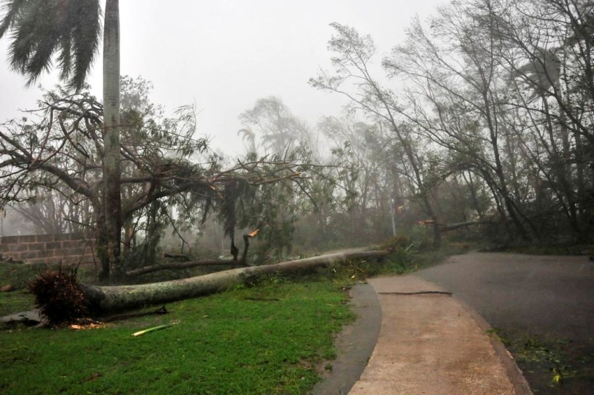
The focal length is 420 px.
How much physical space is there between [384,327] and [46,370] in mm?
3455

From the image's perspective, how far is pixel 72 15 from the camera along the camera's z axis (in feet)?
33.4

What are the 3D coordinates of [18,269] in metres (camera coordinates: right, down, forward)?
(-6.82, 1.75, 10.17)

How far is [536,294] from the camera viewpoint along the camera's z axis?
562 cm

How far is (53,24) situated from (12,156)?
3.64 metres

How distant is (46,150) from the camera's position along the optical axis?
8.38 meters

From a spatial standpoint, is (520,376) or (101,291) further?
(101,291)

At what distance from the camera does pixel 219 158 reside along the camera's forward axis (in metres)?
10.9

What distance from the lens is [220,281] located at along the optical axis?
7875mm

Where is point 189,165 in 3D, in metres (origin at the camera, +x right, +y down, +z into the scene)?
(-2.58, -0.77, 10.00)

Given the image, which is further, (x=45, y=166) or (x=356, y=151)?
(x=356, y=151)

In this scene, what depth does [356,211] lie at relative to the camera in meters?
23.3

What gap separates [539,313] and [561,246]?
264 inches

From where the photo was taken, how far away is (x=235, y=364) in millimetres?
3502

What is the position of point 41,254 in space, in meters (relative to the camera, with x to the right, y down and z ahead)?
(-7.33, 1.64, 11.92)

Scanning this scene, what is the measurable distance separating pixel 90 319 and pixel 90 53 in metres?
7.54

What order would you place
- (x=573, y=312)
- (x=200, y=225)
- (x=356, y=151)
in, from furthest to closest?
(x=356, y=151) > (x=200, y=225) > (x=573, y=312)

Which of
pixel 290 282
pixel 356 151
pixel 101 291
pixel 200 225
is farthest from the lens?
pixel 356 151

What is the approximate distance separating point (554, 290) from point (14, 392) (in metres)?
6.13

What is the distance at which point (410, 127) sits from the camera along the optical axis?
14.9 m

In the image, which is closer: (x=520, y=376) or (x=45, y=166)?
(x=520, y=376)

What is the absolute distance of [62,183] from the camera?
1095cm

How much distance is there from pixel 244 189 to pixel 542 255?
23.7ft
